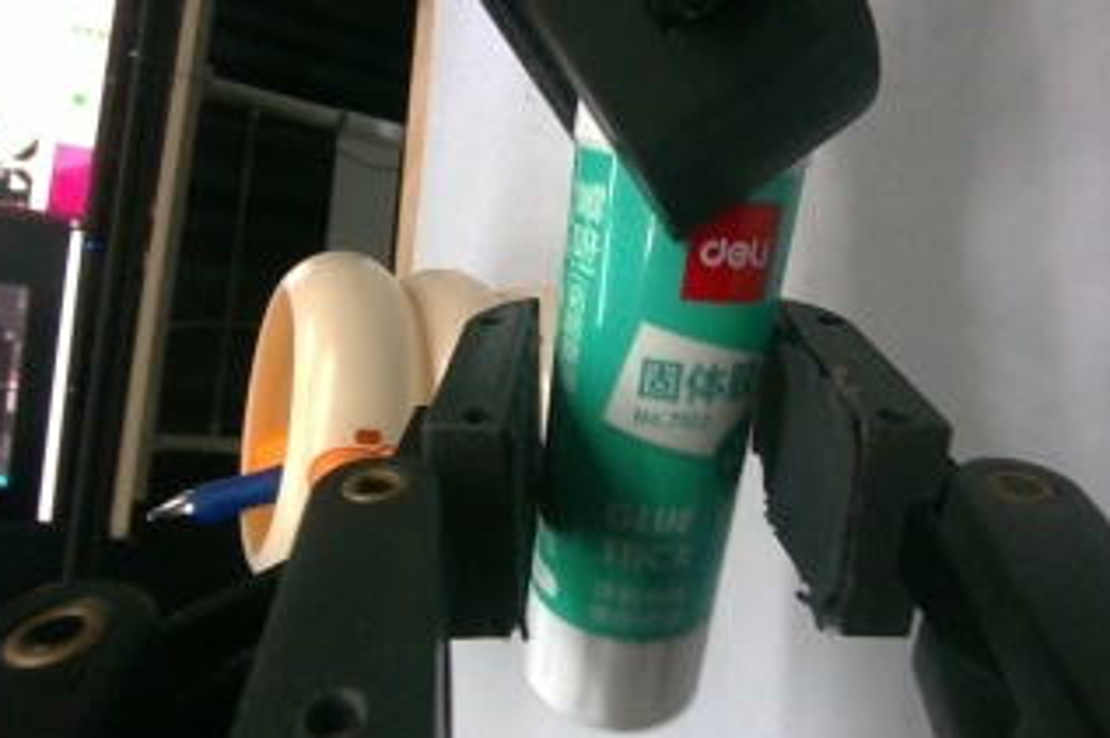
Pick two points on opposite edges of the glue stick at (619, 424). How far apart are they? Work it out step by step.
Real size ≈ 2.1 cm
Endpoints: (550, 411), (743, 449)
Size in pixels = sqrt((743 - 550)^2 + (449 - 411)^2) = 197 px
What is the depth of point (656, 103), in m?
0.065
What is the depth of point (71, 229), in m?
1.462
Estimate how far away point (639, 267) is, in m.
0.070
